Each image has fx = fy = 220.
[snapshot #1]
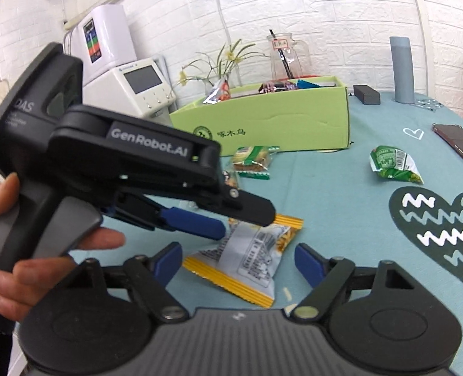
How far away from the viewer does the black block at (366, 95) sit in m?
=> 0.464 meters.
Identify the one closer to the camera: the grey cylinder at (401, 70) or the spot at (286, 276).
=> The spot at (286, 276).
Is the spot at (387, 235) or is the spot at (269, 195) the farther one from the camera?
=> The spot at (269, 195).
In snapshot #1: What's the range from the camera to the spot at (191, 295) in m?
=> 0.164 meters.
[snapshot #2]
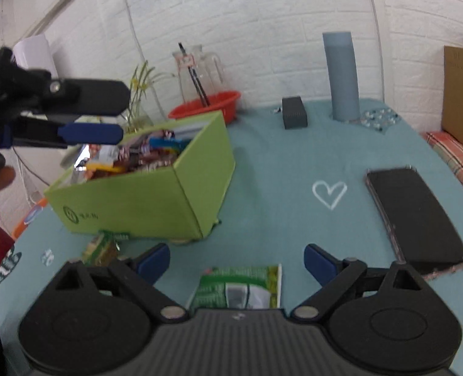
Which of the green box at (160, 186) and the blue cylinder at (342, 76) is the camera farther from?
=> The blue cylinder.
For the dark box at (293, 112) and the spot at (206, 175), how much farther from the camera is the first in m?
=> 0.170 meters.
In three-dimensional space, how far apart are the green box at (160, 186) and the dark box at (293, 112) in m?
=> 0.324 meters.
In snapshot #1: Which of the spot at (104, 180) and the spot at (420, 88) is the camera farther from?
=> The spot at (420, 88).
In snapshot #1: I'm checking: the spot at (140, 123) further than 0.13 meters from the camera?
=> No.
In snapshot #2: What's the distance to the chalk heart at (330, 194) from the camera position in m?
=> 0.241 meters.
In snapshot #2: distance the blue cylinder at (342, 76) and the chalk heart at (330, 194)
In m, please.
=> 0.271 meters.
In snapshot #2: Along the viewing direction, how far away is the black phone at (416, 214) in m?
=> 0.168 meters.
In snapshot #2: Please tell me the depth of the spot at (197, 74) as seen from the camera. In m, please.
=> 0.510 meters.
